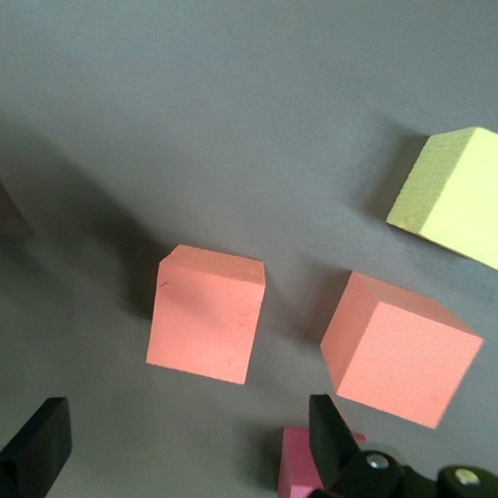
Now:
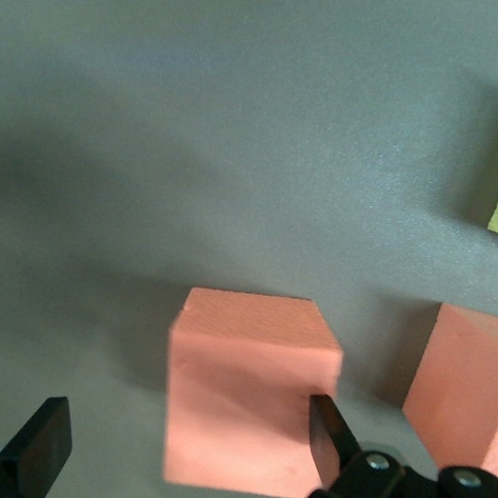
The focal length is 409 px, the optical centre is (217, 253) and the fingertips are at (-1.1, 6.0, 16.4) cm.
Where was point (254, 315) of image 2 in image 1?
[216, 262]
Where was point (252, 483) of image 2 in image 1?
[202, 369]
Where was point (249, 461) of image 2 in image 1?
[201, 354]
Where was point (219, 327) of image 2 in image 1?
[190, 265]
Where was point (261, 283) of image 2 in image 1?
[228, 246]
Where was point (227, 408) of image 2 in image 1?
[190, 318]
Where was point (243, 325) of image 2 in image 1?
[207, 266]
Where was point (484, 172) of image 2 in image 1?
[386, 181]
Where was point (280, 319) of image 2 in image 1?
[233, 266]
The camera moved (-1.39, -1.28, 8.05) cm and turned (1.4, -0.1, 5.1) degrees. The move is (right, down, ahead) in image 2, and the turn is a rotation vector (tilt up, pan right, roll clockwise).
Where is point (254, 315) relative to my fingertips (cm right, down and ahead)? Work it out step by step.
Match in image 1: (216, 262)
Lens distortion: small
Without the rotation = (216, 262) rotated by (-1.4, 0.1, -5.1) degrees = (218, 272)
Parallax in y = 272 − 315 = -43 px
Pixels from centre = 272 − 253 = 19 px
Depth = (focal length × move down − pixels from centre × move ahead) / parallax = (409 × (-1.28) − 19 × 8.05) / (-43) = (-523.52 − 152.95) / (-43) = -676.47 / (-43) = 15.7 cm
Right of the camera = (x − centre x) × depth / focal length = (254 − 217) × 15.7 / 409 = 1.4 cm
Down from the camera = (y − centre y) × depth / focal length = (315 − 253) × 15.7 / 409 = 2.4 cm
Offset = (right, down, depth) − fingertips = (1.4, 2.4, 15.7) − (-1.1, 6.0, 16.4) = (2.5, -3.6, -0.7) cm
Between the fingers? no
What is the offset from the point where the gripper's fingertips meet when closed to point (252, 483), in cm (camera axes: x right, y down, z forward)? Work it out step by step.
Match in image 1: (202, 369)
Lens distortion: small
Without the rotation = (202, 369) rotated by (-1.4, 0.1, -5.1) degrees = (213, 381)
Parallax in y = 381 − 483 = -102 px
Pixels from centre = 381 − 253 = 128 px
Depth = (focal length × move down − pixels from centre × move ahead) / parallax = (409 × (-1.28) − 128 × 8.05) / (-102) = (-523.52 − 1030.4) / (-102) = -1553.92 / (-102) = 15.2 cm
Right of the camera ≈ 1.3 cm
Down from the camera ≈ 8.7 cm
Offset = (right, down, depth) − fingertips = (1.3, 8.7, 15.2) − (-1.1, 6.0, 16.4) = (2.4, 2.7, -1.2) cm
Between the fingers? no
